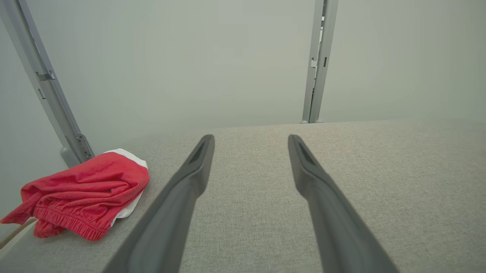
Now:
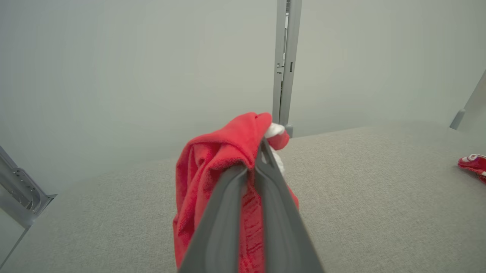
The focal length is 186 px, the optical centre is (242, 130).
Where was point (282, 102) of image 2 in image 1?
[314, 96]
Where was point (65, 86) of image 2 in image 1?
[130, 66]
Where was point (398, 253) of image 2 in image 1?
[422, 201]
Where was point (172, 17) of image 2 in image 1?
[222, 12]
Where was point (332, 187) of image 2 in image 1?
[358, 151]
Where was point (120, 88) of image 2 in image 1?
[173, 71]
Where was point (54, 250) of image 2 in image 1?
hidden
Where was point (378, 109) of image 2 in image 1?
[416, 112]
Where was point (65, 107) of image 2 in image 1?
[127, 84]
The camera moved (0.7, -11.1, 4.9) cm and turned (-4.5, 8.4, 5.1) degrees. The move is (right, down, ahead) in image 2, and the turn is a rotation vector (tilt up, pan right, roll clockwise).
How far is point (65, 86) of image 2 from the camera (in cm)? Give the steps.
Same point in image 1: (130, 66)
Lens distortion: too large to triangulate
Depth ≈ 54.0 cm
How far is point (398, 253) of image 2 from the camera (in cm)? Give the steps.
Same point in image 1: (422, 201)
Lens distortion: too large to triangulate
Depth ≈ 24.2 cm
